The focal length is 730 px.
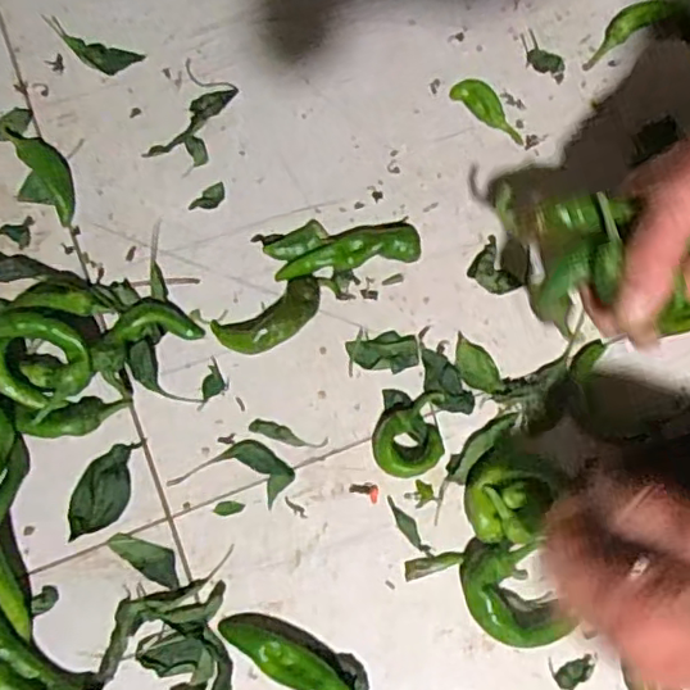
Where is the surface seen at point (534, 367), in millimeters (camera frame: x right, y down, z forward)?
(114, 14, 439)

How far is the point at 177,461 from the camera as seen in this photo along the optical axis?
425 millimetres

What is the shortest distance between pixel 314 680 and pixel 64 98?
15.50 inches

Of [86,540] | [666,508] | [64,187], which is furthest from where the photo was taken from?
[64,187]

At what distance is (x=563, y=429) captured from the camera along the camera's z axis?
1.415 ft

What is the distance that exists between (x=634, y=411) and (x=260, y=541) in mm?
234

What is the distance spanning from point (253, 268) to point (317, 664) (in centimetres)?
23.1

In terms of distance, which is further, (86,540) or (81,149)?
(81,149)

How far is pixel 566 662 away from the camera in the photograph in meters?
0.404

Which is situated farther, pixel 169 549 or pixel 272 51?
pixel 272 51

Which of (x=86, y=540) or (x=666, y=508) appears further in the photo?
(x=86, y=540)

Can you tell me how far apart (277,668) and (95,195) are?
30.6 centimetres

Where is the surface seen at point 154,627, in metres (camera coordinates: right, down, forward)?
(-0.105, 0.156, 0.400)

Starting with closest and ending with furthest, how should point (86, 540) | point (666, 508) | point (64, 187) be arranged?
point (666, 508)
point (86, 540)
point (64, 187)

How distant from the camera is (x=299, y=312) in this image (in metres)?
0.428

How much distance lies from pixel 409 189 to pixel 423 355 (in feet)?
0.363

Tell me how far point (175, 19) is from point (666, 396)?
0.406 m

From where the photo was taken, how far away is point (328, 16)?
0.500 meters

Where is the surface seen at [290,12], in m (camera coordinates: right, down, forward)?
(-0.037, -0.229, 0.500)

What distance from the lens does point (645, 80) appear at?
1.582ft

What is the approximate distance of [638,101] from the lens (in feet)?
1.573

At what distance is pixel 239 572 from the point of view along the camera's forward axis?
410 millimetres

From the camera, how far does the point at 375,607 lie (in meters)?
0.409
